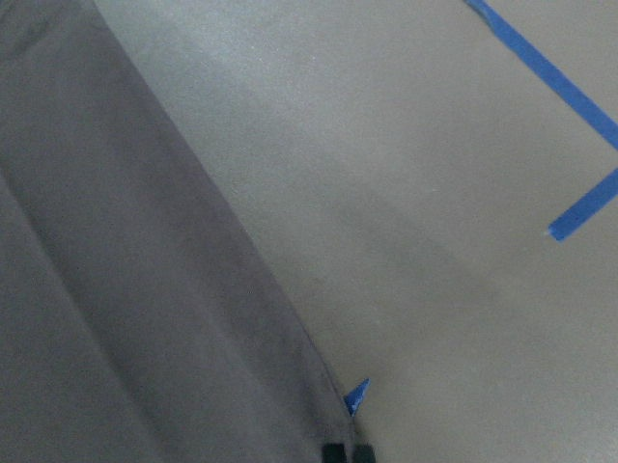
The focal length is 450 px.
Could you check if point column 232, row 40 is closer to the camera than 25 inches? yes
Can you tell how far point column 158, row 284 is from the camera? No need to be exact. Tell me briefly. Point column 158, row 284 lies at roughly 10 inches from the camera.
Point column 503, row 282 — depth? No need to be exact. Tell me briefly. The camera sees point column 503, row 282 at a depth of 9 inches.
From the camera's point of view, is point column 249, row 279 more than 7 inches away? yes
is the camera less than 6 inches away from point column 467, row 119 no
Say the depth of point column 390, row 266. No need to be exact. Tell me briefly. From the viewpoint of this photo, point column 390, row 266 is 9 inches away.
what is distance of point column 138, row 388 to the camera
No need to be exact. Tell me briefly. In this image, the depth of point column 138, row 388 is roughly 9 inches.
